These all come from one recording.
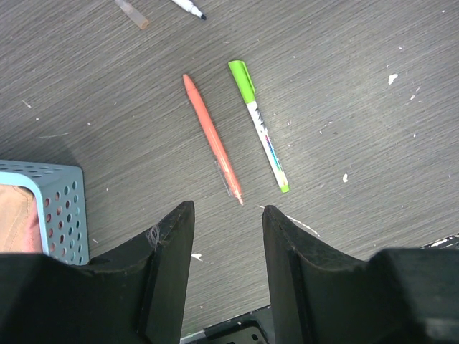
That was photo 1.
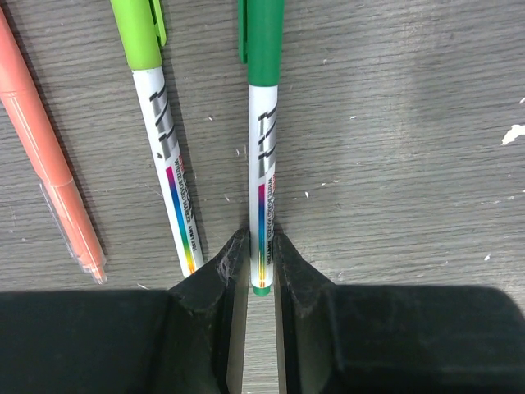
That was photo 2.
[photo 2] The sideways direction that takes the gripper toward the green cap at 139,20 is left.
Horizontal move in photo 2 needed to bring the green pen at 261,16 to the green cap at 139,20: left.
